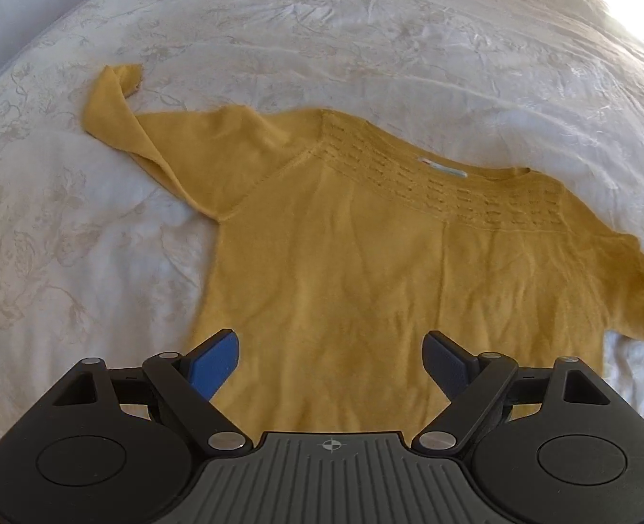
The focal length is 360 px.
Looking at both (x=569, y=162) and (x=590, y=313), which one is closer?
(x=590, y=313)

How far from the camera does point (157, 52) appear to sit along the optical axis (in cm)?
45.3

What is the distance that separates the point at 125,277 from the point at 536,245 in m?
0.415

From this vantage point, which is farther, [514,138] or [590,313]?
[514,138]

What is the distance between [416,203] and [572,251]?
197 mm

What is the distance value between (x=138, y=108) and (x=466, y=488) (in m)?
0.496

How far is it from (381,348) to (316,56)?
0.403 metres

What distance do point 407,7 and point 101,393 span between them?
75.9cm

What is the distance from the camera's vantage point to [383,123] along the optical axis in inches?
15.70

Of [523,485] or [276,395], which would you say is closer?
[523,485]

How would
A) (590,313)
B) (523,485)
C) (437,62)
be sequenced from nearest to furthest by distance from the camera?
(523,485), (590,313), (437,62)

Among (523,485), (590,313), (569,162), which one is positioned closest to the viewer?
(523,485)

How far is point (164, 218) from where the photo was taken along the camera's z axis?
1.075ft

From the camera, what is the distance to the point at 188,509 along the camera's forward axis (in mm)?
43

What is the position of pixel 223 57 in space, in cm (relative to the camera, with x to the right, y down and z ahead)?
(-14.4, -29.4, 43.9)

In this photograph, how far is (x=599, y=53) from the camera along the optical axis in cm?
59.3

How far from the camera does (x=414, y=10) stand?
0.558 meters

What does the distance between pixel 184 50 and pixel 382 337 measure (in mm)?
497

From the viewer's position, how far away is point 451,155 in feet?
1.270

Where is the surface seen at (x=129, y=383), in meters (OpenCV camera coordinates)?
(-0.054, 0.034, 0.085)

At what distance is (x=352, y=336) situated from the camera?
28.8cm

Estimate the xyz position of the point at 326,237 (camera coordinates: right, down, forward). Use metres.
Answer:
(0.004, -0.023, 0.325)

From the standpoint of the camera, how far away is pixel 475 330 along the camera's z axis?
0.952ft
